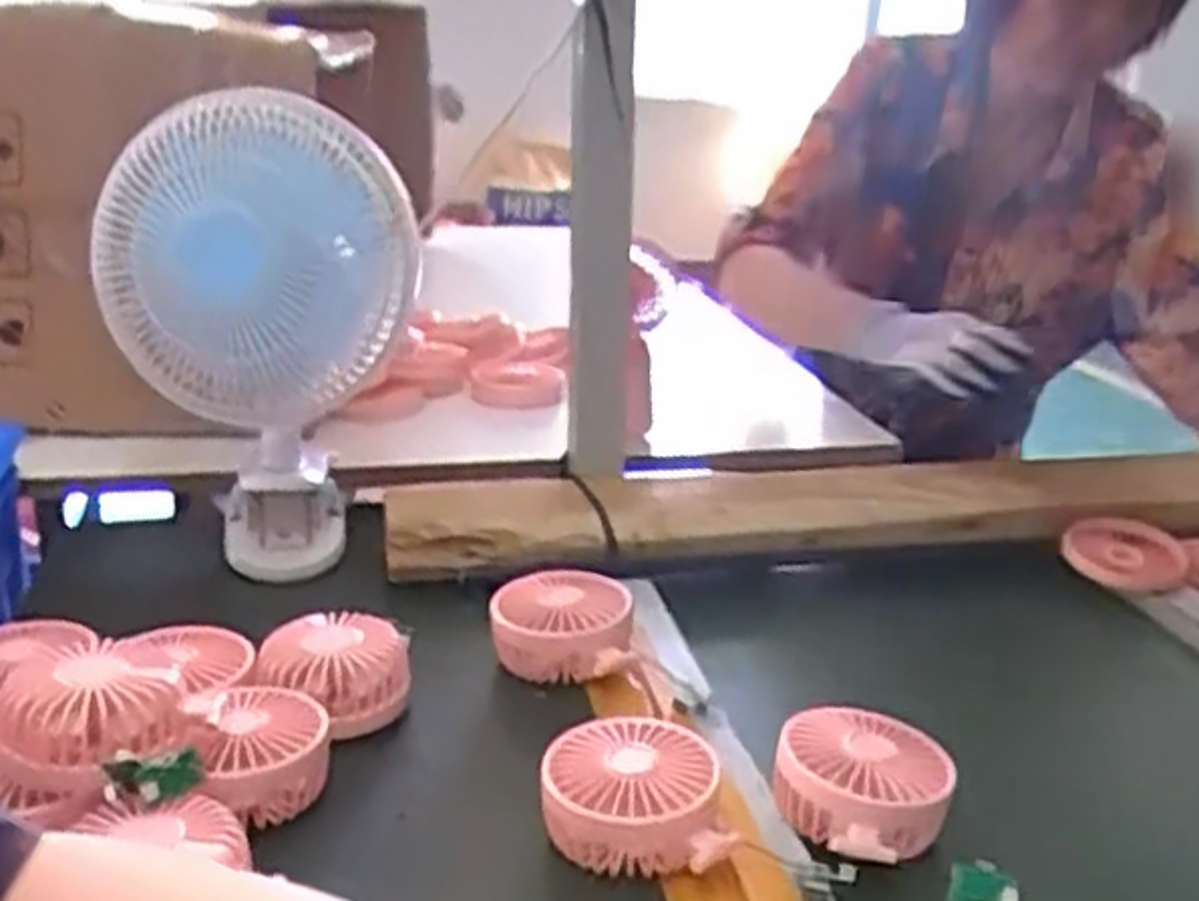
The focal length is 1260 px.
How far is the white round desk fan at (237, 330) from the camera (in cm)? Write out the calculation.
Edge pixels: (253, 86), (253, 580)
Actual size ≈ 35.1 cm
Size in the image = 580 − 86 = 494 px
Depth = focal length × actual size / size in the image = 1260 × 35.1 / 494 = 89.5 cm
